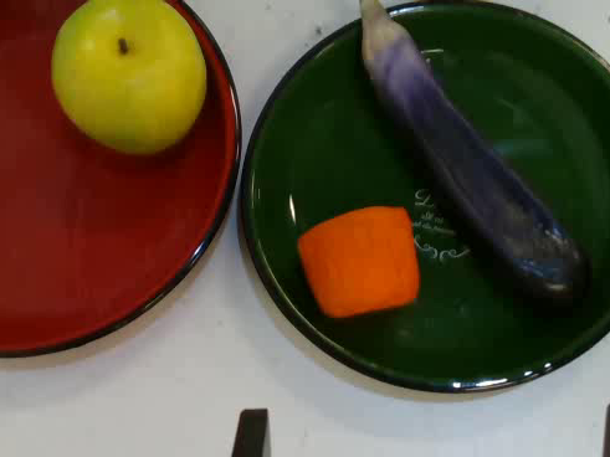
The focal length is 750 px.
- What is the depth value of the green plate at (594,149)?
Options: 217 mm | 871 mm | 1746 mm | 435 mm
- 435 mm
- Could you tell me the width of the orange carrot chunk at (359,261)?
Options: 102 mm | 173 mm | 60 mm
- 60 mm
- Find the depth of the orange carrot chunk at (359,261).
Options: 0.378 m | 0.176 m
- 0.378 m
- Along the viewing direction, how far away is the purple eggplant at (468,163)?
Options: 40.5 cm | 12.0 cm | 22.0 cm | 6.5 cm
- 40.5 cm
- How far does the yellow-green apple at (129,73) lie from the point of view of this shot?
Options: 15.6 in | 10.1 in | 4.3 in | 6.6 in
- 15.6 in
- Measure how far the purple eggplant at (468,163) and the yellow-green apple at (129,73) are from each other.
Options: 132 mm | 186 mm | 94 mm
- 186 mm
